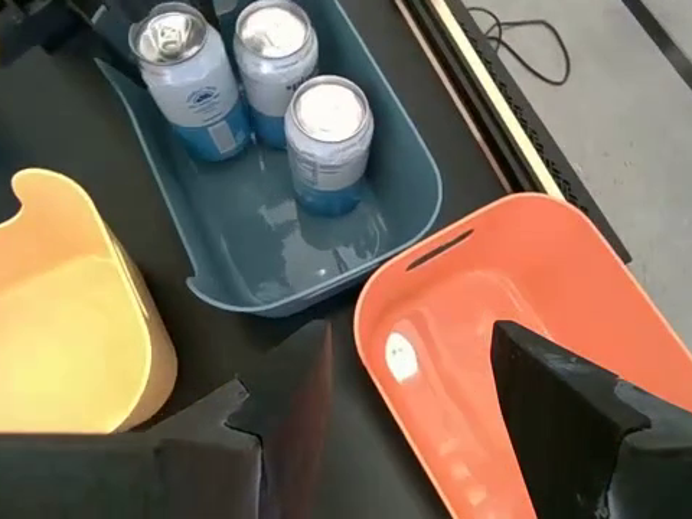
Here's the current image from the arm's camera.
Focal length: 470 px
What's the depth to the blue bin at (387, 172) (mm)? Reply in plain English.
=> The blue bin at (387, 172) appears at a camera distance of 397 millimetres.
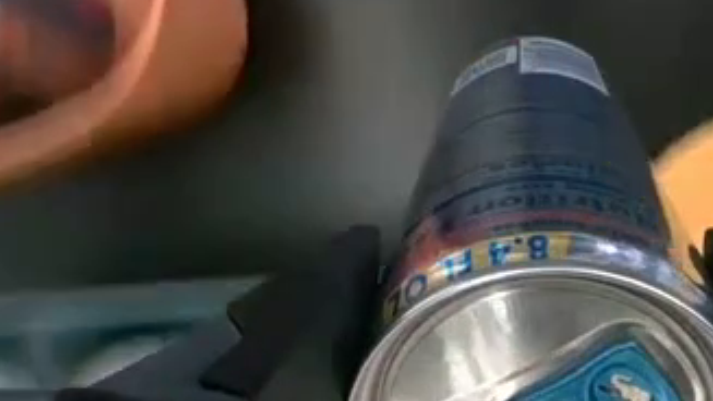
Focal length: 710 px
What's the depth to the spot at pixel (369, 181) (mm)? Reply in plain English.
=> The spot at pixel (369, 181) appears at a camera distance of 350 millimetres.
